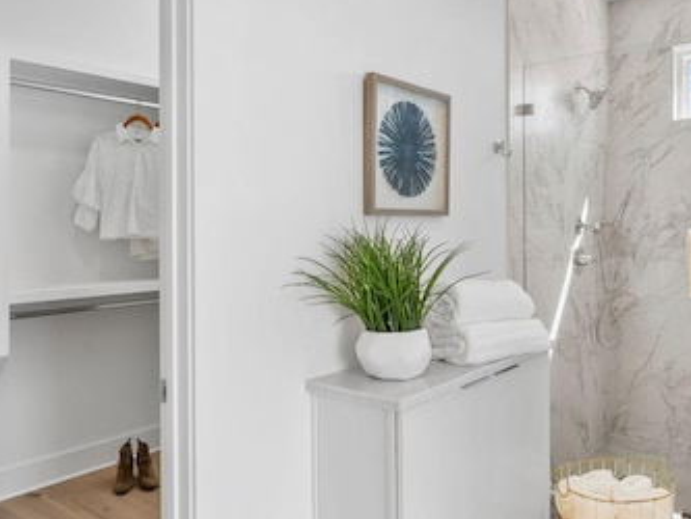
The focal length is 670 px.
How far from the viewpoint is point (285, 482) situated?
1734mm

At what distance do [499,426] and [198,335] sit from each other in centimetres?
97

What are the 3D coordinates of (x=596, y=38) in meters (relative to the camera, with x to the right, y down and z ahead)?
(1.35, -1.18, 3.45)

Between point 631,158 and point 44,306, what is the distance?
252 cm

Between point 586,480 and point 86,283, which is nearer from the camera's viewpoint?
point 586,480

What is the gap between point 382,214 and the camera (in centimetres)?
204

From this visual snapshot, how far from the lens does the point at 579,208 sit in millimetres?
2659

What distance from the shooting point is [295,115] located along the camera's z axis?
5.75ft

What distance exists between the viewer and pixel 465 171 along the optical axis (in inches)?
96.5

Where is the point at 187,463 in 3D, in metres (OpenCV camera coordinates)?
(-0.34, 0.45, 1.53)

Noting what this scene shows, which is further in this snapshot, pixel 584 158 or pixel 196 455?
pixel 584 158

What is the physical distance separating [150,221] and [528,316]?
1859mm

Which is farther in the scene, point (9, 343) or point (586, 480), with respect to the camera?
point (9, 343)

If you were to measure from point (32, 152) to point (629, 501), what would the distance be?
9.29ft

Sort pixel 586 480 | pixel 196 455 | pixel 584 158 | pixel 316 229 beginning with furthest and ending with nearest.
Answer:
pixel 584 158, pixel 586 480, pixel 316 229, pixel 196 455

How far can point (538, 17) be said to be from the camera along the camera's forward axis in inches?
113

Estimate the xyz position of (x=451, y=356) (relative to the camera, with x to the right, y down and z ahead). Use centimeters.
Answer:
(31, 28, 193)

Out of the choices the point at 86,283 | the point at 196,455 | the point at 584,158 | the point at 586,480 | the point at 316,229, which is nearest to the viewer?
the point at 196,455

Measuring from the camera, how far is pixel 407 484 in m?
1.62

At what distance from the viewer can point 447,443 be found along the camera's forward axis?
1762 millimetres

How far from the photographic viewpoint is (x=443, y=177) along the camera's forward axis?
2287 millimetres

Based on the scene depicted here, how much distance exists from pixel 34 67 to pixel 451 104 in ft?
5.67

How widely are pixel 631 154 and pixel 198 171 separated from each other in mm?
1795
